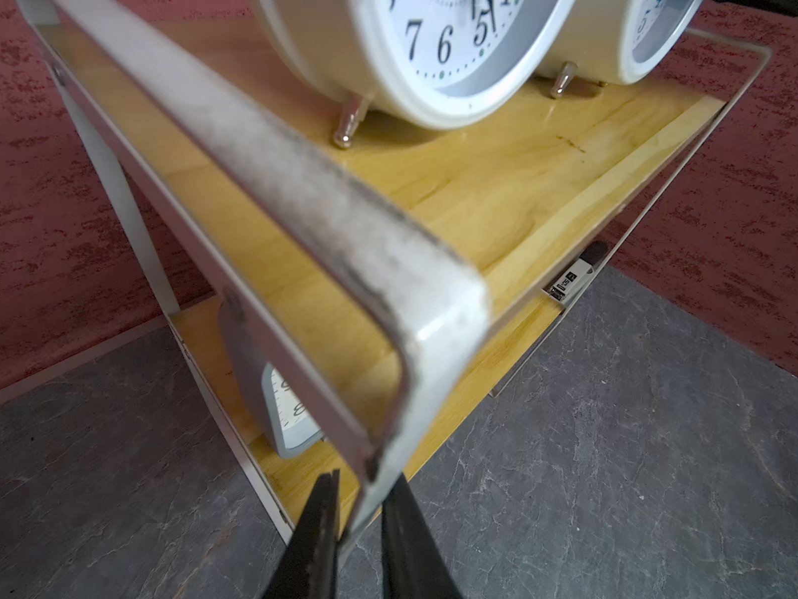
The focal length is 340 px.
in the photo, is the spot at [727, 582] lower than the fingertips Yes.
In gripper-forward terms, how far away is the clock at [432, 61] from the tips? The approach depth from the fingertips to the clock at [432, 61] is about 4.4 cm.
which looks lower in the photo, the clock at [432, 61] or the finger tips The finger tips are lower in the photo.
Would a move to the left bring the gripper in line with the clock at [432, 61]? No.
